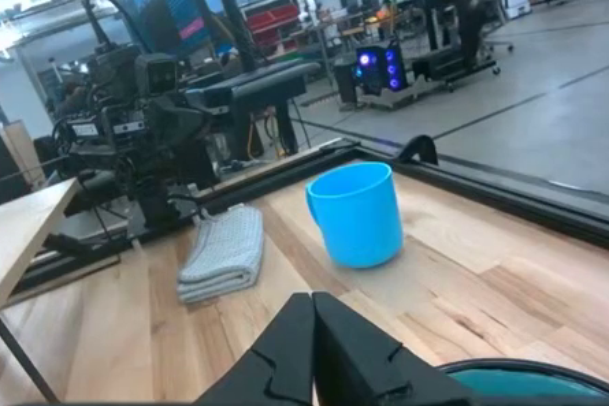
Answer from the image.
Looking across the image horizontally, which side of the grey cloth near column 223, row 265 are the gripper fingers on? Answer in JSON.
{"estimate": "right"}
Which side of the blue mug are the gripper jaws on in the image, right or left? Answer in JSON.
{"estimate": "left"}
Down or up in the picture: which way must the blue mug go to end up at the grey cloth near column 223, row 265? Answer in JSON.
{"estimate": "down"}
